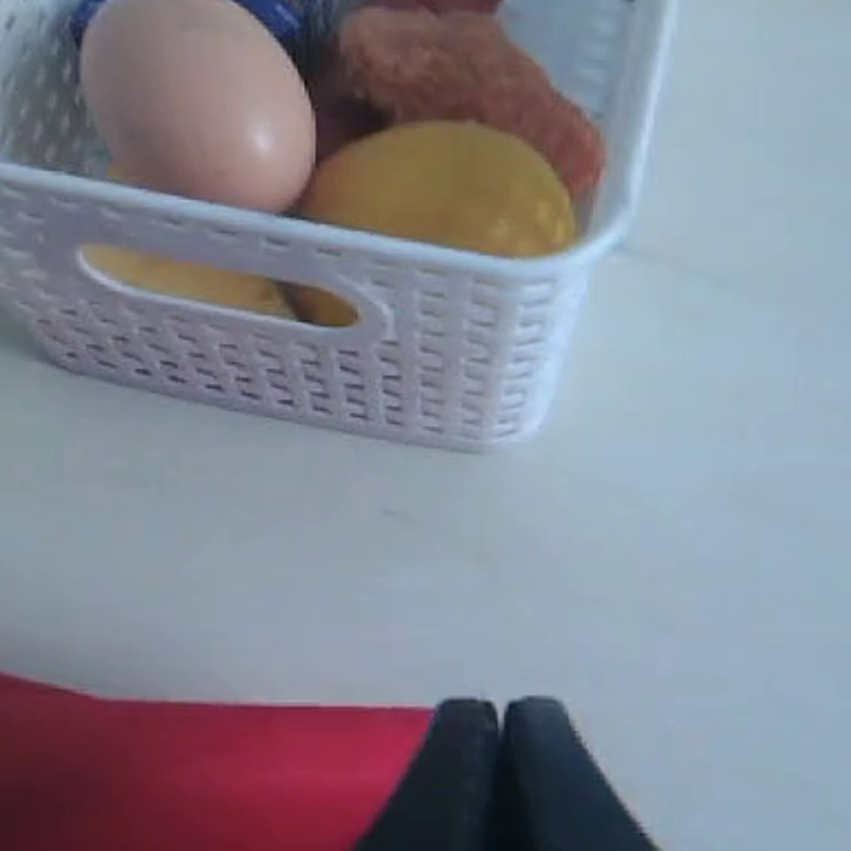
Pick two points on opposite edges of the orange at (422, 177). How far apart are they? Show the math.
True size ≈ 5.4 cm
Edges: (327, 159), (572, 206)
Apparent size = √((572 - 327)² + (206 - 159)²) = 249 px
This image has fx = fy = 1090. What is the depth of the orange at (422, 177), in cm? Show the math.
Depth = focal length × true size / apparent size = 1090 × 5.4 / 249 = 23.6 cm
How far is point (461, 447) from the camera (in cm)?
26.1
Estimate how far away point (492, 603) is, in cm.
24.8
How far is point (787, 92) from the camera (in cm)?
31.4
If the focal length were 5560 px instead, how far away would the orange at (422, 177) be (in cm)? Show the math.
Depth = focal length × true size / apparent size = 5560 × 5.4 / 249 = 120.6 cm
